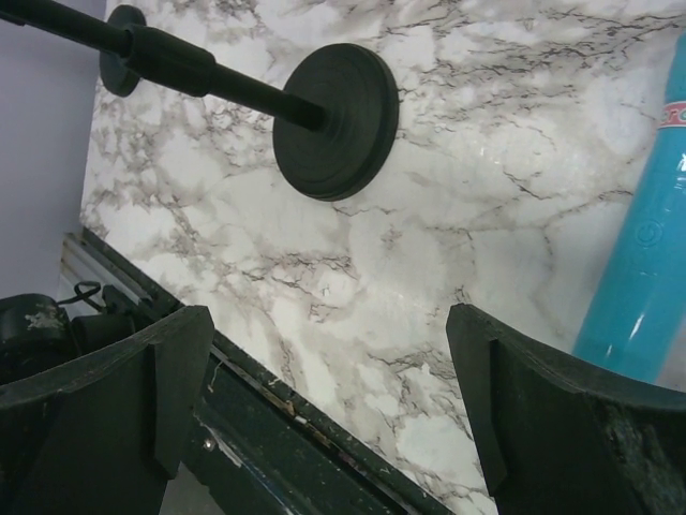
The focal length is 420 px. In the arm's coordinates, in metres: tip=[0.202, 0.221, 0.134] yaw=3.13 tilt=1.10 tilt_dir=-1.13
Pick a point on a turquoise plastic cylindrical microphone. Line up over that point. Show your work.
Turquoise plastic cylindrical microphone: at (643, 247)
Spot straight below the gripper: (472, 303)
Offset right in the picture ≈ 0.086 m
Offset up in the picture ≈ 0.024 m
Picture right, in the arm's axes = (cos(yaw), sin(yaw)) = (cos(3.13), sin(3.13)) = (-1.000, 0.012)
Picture up, in the arm's axes = (-sin(yaw), cos(yaw)) = (-0.012, -1.000)
Move = offset right × picture right + offset up × picture up = 0.086 × (-1.000, 0.012) + 0.024 × (-0.012, -1.000) = (-0.086, -0.023) m
Target = tip + move = (0.202, 0.221) + (-0.086, -0.023) = (0.116, 0.198) m
Length of the move = √((-0.086)² + (-0.023)²) = 0.089 m
Lined up to begin with (within 0.02 m)? 0.089 ≥ 0.02, so no
